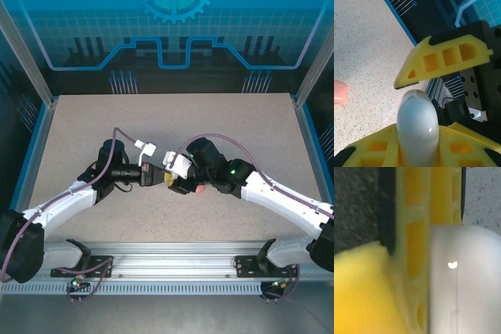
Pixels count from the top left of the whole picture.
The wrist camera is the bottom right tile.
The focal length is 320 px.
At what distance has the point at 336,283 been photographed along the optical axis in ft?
0.166

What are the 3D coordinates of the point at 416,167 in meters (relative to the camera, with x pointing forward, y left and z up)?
(0.059, 0.000, 0.016)

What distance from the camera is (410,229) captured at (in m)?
0.060

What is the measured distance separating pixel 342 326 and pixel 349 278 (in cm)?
1.4

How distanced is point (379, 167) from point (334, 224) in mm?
11

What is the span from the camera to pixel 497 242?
0.079 m

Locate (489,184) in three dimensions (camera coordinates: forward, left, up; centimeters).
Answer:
(34.4, -7.9, 7.3)

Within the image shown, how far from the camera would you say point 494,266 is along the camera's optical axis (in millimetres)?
77

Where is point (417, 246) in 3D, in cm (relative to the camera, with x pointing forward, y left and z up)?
(6.5, 0.0, 0.1)

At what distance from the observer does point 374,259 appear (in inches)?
1.90

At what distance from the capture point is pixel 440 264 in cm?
7.7

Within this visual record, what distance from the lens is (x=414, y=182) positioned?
2.36 inches

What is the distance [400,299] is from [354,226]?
17 millimetres

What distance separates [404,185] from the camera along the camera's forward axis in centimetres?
5.4

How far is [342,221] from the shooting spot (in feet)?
0.157
